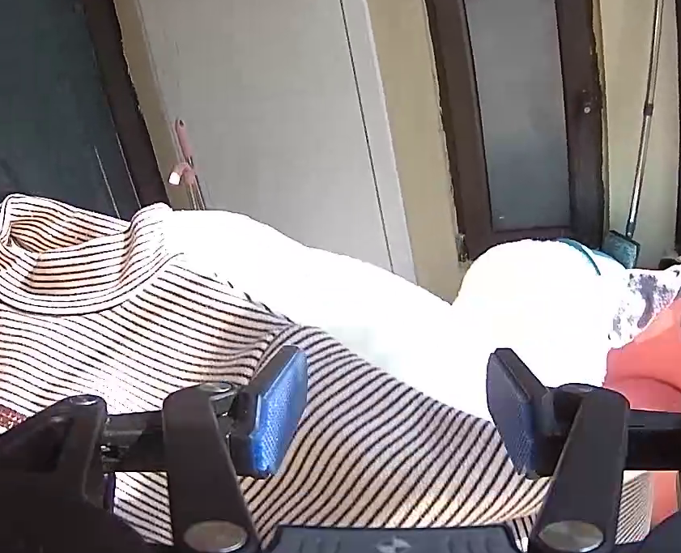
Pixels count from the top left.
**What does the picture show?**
An open two-jawed gripper is over a black-and-white striped top, with bright white and reddish fabric beside it and doors and a long-handled tool behind.

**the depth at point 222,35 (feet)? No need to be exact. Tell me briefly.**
Its depth is about 5 feet.

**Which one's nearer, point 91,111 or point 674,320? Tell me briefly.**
Pretty sure it's point 674,320.

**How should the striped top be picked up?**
Pinch a fold gently and lift slowly.

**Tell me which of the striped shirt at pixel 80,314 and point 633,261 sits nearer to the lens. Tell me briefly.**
Closer: the striped shirt at pixel 80,314

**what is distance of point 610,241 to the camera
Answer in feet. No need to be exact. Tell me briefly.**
It's roughly 5 feet from the lens.

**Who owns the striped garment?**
Can't tell from the photo.

